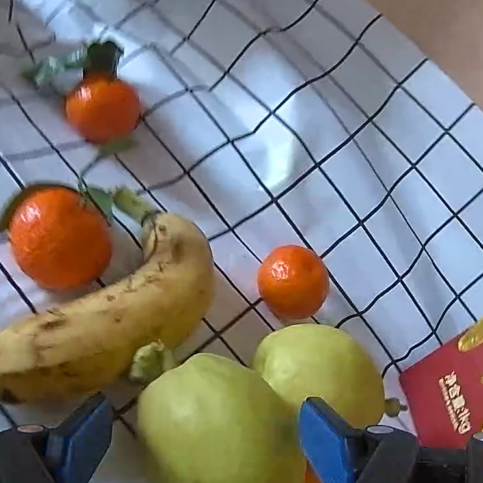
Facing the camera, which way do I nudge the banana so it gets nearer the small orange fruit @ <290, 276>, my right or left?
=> left
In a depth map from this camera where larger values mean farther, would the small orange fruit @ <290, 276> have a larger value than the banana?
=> yes
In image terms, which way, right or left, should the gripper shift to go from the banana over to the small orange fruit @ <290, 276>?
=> right
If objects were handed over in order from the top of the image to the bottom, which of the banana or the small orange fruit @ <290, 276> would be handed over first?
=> the small orange fruit
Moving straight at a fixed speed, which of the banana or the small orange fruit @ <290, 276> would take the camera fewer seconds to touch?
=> the banana
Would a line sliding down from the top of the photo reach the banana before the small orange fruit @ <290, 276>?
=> no
